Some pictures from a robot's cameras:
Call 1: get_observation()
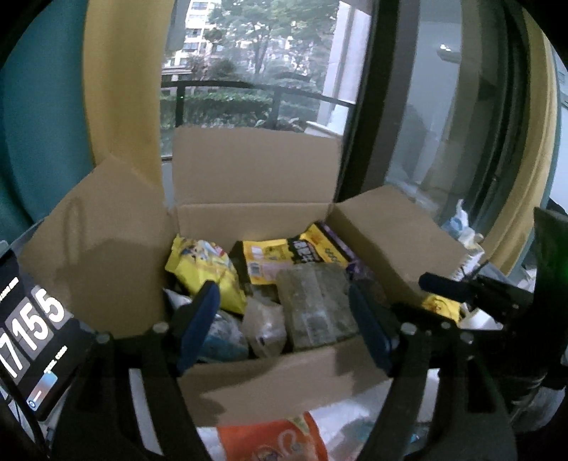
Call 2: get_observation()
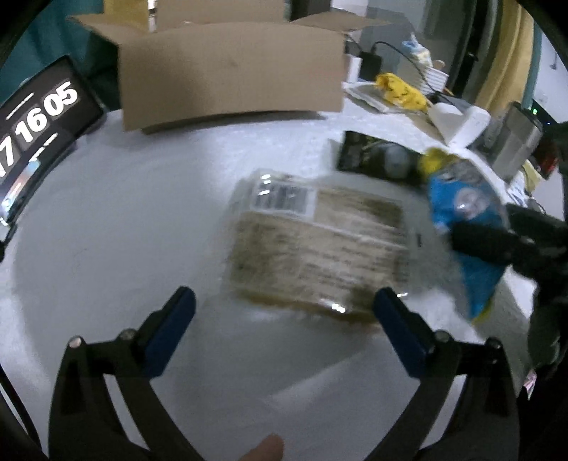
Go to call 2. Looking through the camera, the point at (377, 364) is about 10 centimetres away.
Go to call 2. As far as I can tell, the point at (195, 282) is 12 centimetres from the camera.
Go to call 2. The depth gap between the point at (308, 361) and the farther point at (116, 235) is 3 centimetres.
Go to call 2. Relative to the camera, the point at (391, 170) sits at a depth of 19 centimetres.
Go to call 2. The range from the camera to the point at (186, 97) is 18 centimetres.
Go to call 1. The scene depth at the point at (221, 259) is 25 centimetres.
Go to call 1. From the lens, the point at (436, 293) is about 16 centimetres away.
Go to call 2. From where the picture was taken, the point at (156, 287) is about 12 centimetres away.
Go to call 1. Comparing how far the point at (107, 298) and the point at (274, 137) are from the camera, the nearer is the point at (107, 298).
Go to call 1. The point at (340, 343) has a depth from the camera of 15 centimetres.
